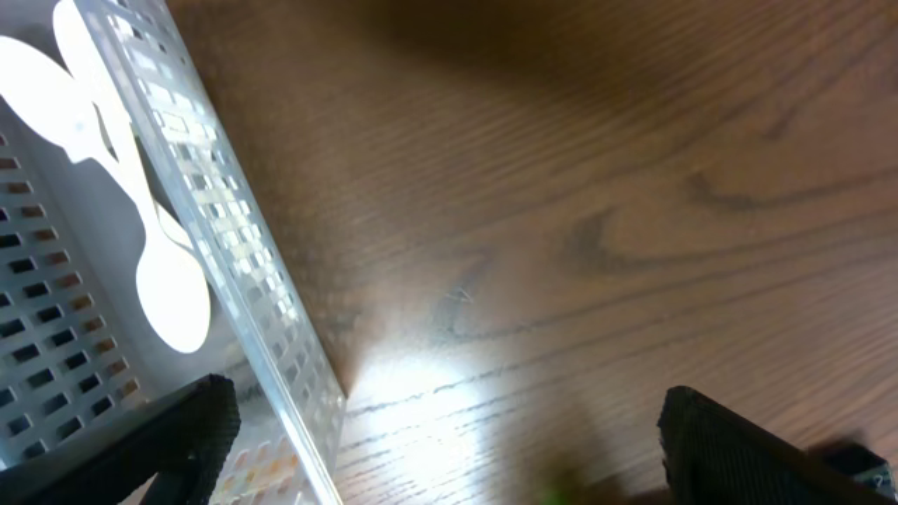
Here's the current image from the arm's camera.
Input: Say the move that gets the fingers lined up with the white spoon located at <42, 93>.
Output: 20.6 cm left; 4.9 cm up
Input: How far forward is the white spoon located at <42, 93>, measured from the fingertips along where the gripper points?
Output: about 16.9 cm
